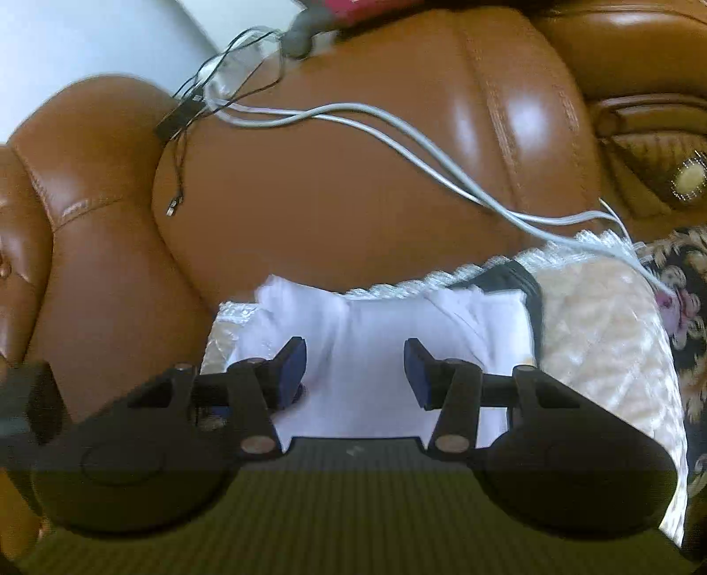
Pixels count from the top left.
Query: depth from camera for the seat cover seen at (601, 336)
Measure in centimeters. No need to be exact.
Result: 20 centimeters
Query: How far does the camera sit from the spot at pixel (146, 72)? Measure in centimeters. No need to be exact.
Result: 83 centimeters
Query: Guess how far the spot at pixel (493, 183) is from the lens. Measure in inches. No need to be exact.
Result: 10 inches
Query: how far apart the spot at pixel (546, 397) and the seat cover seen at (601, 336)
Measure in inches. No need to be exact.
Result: 7 inches
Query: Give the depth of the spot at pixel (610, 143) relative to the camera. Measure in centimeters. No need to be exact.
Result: 37 centimeters
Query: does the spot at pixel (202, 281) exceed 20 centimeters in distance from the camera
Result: Yes
